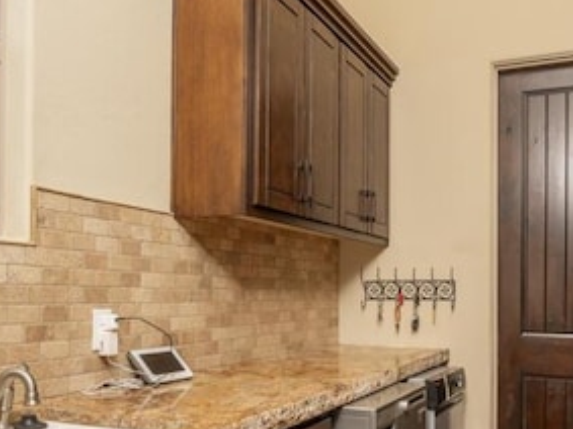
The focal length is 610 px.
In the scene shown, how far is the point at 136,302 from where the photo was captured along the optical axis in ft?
6.77

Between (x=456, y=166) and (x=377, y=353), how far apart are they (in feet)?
3.61

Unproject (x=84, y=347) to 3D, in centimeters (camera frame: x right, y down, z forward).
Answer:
(-60, 41, 185)

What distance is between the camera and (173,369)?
204 centimetres

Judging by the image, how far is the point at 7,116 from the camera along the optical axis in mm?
1792

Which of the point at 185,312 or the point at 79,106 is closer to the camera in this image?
the point at 79,106

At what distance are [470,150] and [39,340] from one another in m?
2.36

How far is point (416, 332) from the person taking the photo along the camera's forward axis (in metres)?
3.23

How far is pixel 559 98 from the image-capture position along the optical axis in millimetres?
3114

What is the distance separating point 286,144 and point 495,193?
137 centimetres

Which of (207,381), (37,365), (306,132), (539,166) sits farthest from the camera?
(539,166)

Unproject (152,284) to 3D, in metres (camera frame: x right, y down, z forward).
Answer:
(-0.46, 0.25, 2.14)

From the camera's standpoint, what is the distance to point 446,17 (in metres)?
3.41

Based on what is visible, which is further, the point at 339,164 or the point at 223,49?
the point at 339,164

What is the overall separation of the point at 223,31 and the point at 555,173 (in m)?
1.85

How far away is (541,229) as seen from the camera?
3055 millimetres

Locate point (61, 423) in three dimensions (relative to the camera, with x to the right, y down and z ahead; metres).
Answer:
(-0.55, 0.52, 1.50)

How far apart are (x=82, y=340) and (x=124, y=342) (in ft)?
0.58

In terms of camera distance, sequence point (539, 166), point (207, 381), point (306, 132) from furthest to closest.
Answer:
point (539, 166), point (306, 132), point (207, 381)

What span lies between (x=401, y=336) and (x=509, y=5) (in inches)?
73.1

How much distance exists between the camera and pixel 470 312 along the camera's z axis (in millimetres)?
3103

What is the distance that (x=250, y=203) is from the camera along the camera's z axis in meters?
2.15
